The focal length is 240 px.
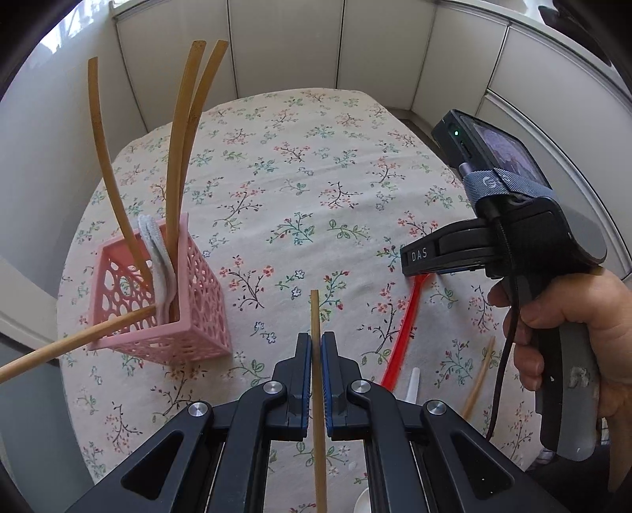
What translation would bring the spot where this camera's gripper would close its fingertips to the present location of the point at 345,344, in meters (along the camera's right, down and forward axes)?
(0.025, 0.024, 0.074)

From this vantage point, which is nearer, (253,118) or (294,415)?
(294,415)

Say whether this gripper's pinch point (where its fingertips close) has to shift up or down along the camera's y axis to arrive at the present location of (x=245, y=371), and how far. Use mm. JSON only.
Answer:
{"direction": "down", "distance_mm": 44}

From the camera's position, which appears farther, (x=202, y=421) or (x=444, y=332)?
(x=444, y=332)

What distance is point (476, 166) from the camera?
10.5 centimetres

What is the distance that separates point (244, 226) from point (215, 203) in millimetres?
62

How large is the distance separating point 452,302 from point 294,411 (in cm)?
21.6

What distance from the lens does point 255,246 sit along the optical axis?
0.801 feet

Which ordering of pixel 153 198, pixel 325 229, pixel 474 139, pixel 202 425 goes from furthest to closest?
pixel 153 198, pixel 325 229, pixel 474 139, pixel 202 425

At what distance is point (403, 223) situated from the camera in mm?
268

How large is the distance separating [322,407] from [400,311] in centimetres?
13.2

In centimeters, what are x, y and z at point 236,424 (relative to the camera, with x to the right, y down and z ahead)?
(-2.4, 4.4, 6.1)

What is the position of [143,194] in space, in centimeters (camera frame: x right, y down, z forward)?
(-26.1, -12.5, 28.2)

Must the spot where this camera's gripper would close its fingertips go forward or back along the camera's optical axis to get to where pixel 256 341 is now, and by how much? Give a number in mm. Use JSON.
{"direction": "forward", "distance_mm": 71}

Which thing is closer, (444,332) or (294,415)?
(294,415)

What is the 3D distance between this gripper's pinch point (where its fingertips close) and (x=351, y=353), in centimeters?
8.3

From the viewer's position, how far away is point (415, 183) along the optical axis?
0.994ft

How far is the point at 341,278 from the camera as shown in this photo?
0.23 metres

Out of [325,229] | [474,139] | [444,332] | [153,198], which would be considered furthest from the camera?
[153,198]

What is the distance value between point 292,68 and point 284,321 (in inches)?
37.55

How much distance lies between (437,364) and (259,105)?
52.2 centimetres

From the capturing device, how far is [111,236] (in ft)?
0.80

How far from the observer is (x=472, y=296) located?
9.08 inches

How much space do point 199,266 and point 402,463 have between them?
0.17m

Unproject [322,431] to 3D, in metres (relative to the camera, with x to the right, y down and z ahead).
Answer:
(0.003, 0.085, 0.115)

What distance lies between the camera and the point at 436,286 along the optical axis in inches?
9.24

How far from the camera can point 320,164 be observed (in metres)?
0.32
